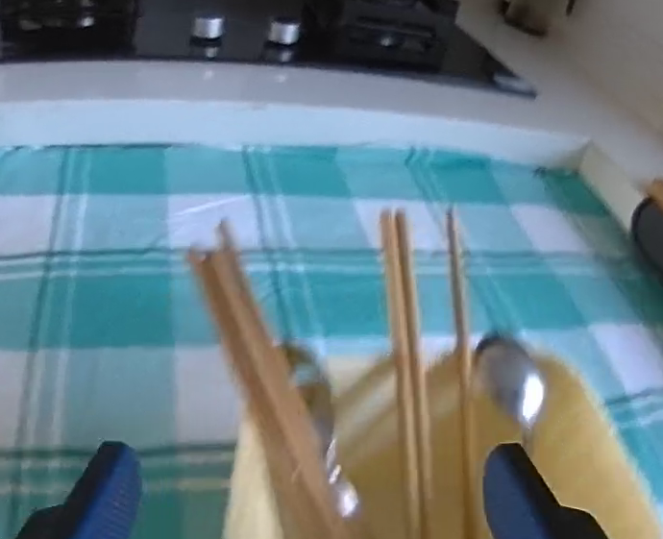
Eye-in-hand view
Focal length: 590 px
In camera coordinates, the surface at column 598, row 498 has a depth of 9.3 in.
In this image, the depth of the surface at column 85, row 192 is roughly 19.0 in.
Of the surface at column 480, row 85 and the surface at column 629, row 100, the camera is closer to the surface at column 480, row 85.
The distance from the camera to the surface at column 565, row 438 is 10.1 in.
The scene depth at the surface at column 629, row 387 is 17.4 in.
Seen from the camera, the surface at column 482, row 132 lies at a depth of 25.0 in.
